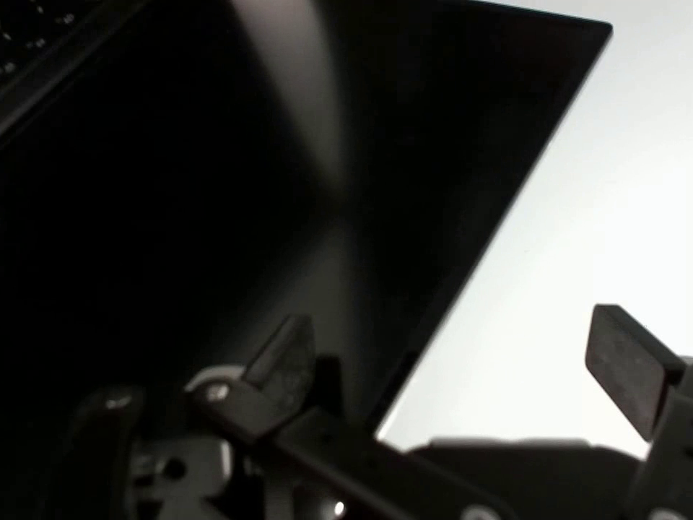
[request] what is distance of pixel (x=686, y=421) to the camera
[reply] 9.3 centimeters.
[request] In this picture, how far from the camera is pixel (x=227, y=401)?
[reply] 11.0 centimeters.
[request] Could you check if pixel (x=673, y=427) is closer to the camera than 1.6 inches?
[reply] No.
